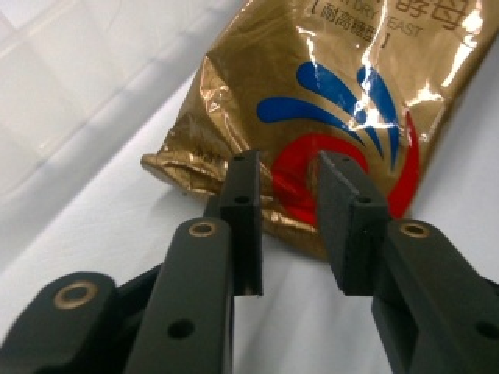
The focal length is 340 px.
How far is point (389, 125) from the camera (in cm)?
10.5
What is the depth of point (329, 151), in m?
0.102
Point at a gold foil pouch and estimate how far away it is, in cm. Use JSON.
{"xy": [336, 75], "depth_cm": 10.5}
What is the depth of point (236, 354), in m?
0.106
